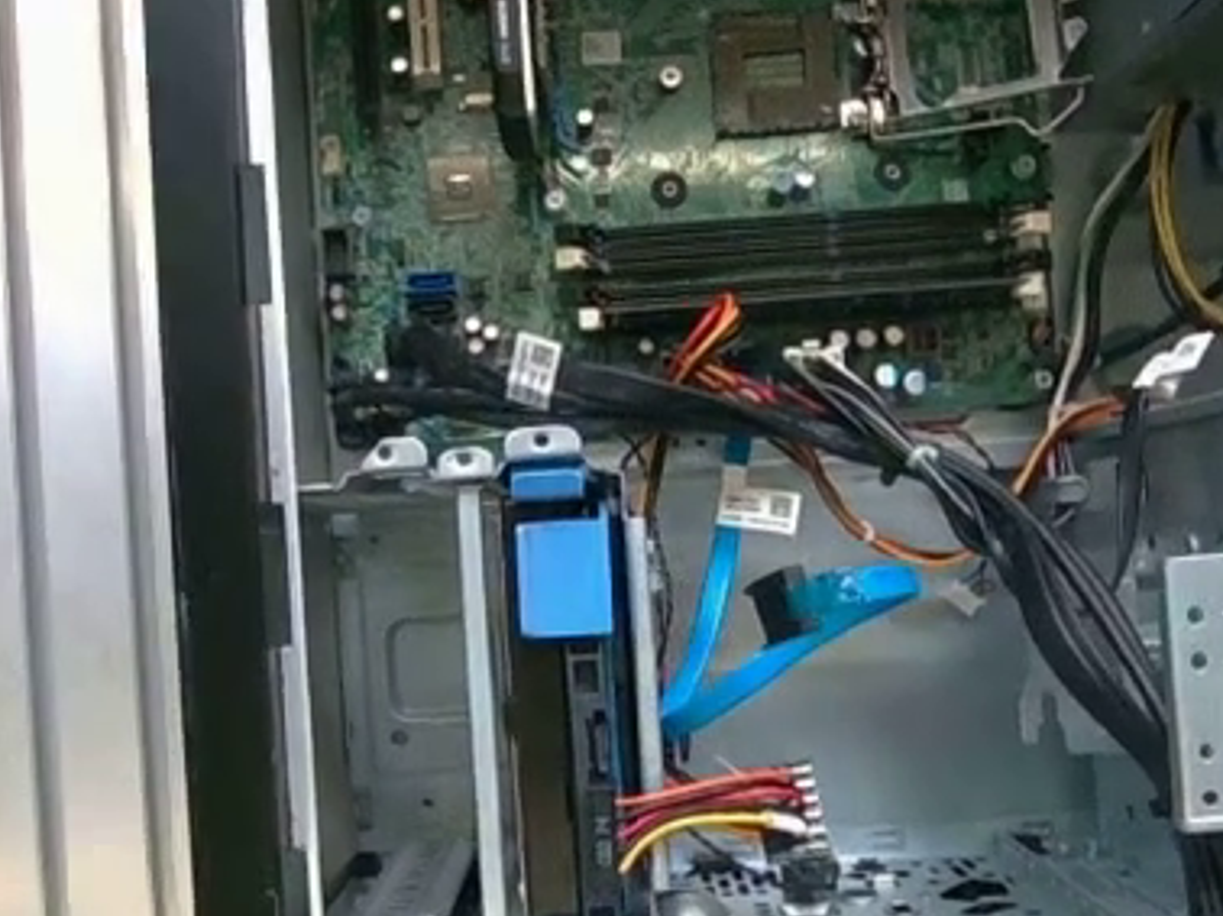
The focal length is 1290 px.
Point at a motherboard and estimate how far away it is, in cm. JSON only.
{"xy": [697, 11], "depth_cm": 43.5}
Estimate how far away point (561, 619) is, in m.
0.291
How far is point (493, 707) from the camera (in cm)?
29.6
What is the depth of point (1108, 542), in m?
0.382
